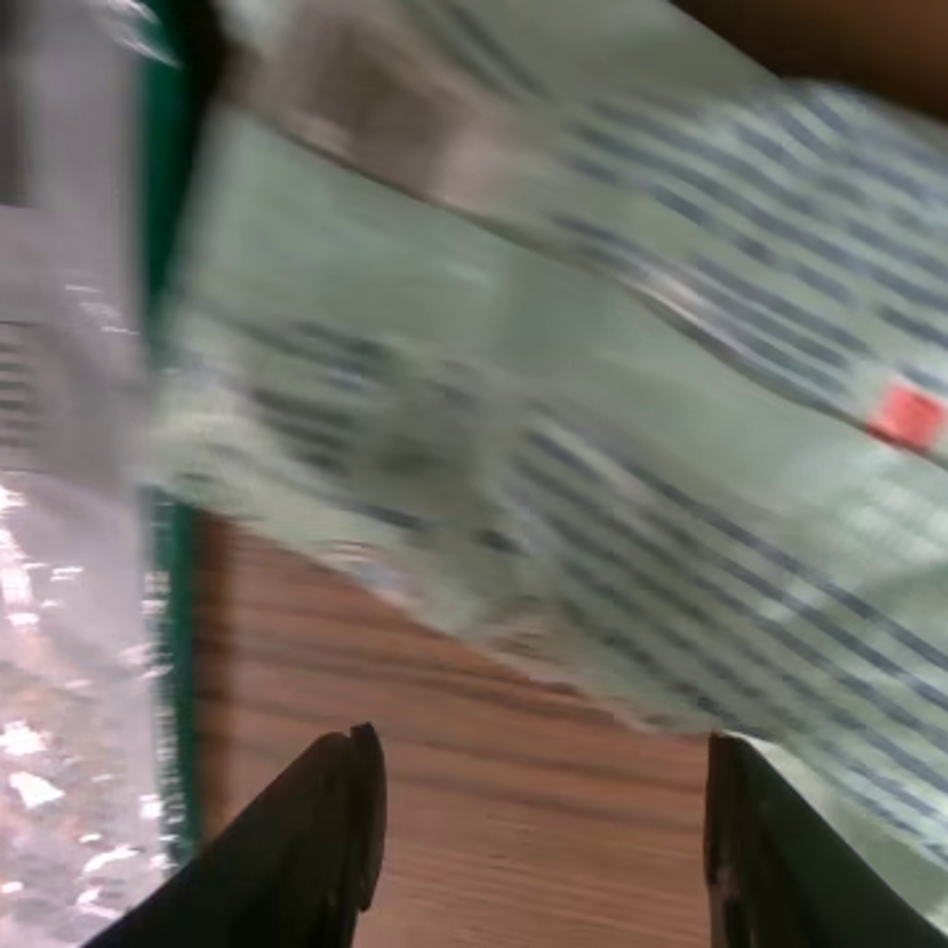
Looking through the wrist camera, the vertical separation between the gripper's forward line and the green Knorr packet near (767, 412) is 4 centimetres up.
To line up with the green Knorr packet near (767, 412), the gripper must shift right.
